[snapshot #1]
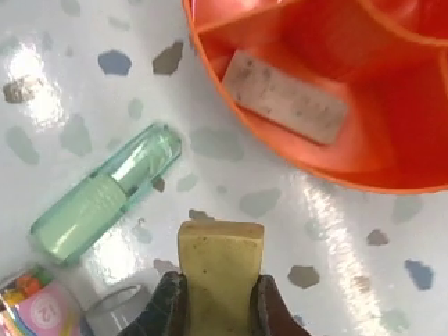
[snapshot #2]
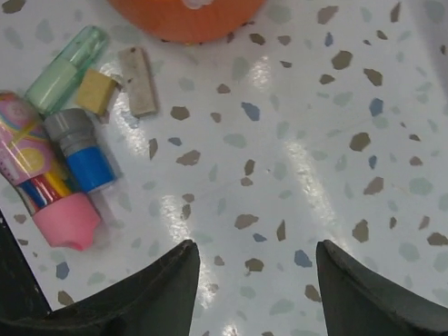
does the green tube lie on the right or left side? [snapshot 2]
Left.
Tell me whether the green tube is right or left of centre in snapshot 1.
Left.
